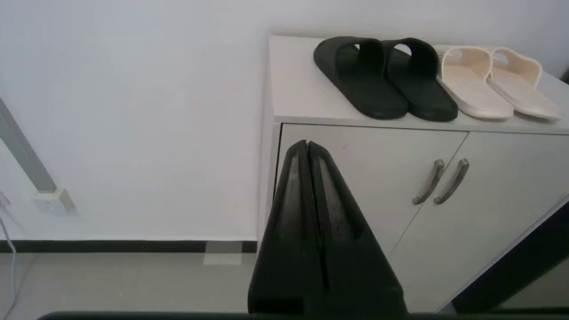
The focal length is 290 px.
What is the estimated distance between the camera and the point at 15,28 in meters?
0.460

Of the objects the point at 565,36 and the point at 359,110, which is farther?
the point at 565,36

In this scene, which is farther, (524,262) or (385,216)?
(524,262)

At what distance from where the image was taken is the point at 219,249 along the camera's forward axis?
88.4 centimetres

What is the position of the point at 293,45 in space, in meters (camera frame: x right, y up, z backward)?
(0.017, 0.182, -0.453)

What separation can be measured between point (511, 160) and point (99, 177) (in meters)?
0.785

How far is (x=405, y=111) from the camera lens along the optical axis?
1.043ft

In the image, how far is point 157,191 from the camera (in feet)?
2.344

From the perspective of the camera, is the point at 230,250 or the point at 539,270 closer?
the point at 539,270

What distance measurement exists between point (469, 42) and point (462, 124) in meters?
0.313

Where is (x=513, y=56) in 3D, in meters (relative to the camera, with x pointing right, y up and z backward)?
(0.325, 0.150, -0.404)

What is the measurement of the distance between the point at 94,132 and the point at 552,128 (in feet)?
2.474

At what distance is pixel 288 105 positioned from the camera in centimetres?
30.9

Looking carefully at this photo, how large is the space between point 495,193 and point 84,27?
68.5cm

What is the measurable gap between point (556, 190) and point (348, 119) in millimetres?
372

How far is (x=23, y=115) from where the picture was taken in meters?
0.556

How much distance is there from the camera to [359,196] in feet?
1.292

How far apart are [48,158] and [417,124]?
0.729 metres

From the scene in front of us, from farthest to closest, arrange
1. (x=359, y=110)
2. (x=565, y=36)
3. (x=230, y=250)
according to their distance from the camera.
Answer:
1. (x=230, y=250)
2. (x=565, y=36)
3. (x=359, y=110)

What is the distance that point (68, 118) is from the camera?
0.566 meters

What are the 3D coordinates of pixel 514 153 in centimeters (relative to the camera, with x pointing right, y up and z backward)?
(29.6, 1.2, -36.6)

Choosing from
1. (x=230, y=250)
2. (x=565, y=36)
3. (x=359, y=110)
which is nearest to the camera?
(x=359, y=110)

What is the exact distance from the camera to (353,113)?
0.313 metres
